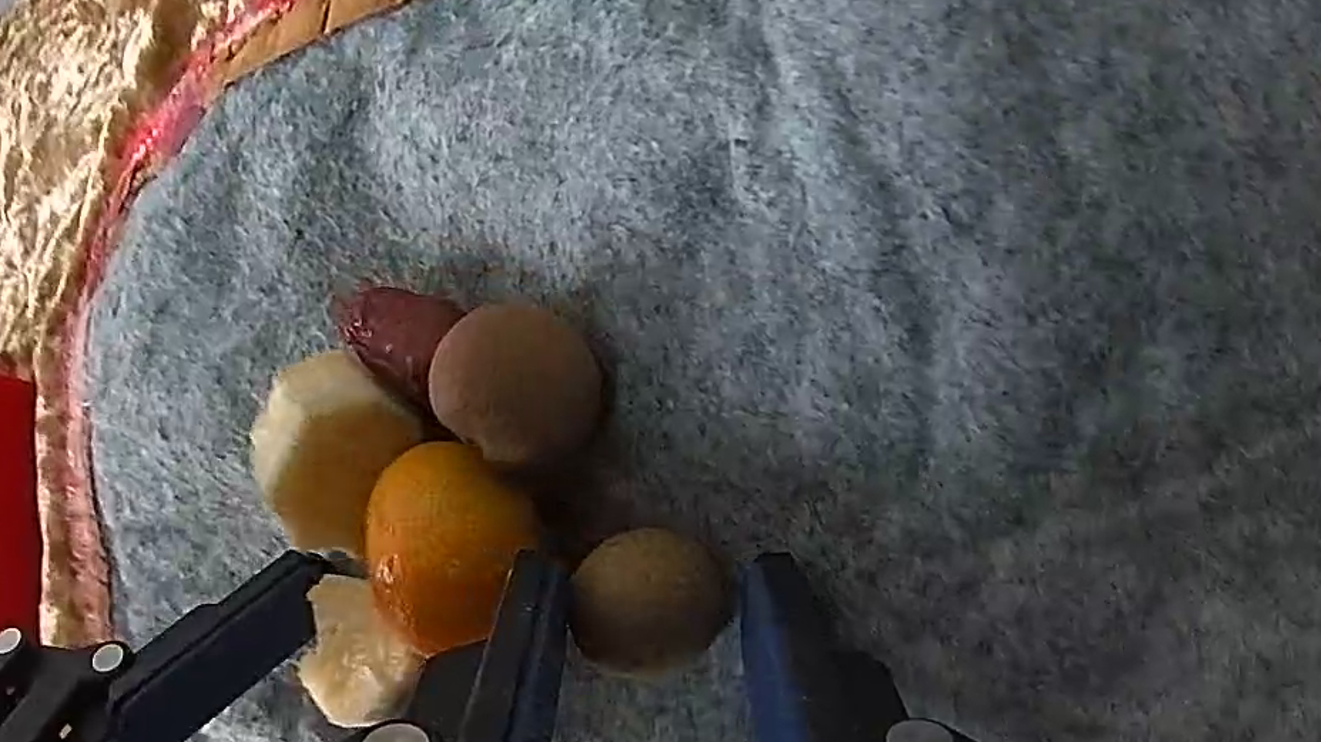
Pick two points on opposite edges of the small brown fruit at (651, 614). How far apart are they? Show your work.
Real size ≈ 2.0 cm
Edge pixels: (651, 527), (651, 674)
Size in the image = 674 − 527 = 147 px
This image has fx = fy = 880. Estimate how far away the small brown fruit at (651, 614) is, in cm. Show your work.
Distance from the camera = focal length × real size ÷ size in the image = 880 × 2.0 ÷ 147 = 12.0 cm
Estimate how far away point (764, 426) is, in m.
0.117
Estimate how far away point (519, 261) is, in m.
0.138
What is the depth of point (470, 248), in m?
0.146
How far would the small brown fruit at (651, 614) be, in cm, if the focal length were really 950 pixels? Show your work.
Distance from the camera = focal length × real size ÷ size in the image = 950 × 2.0 ÷ 147 = 12.9 cm
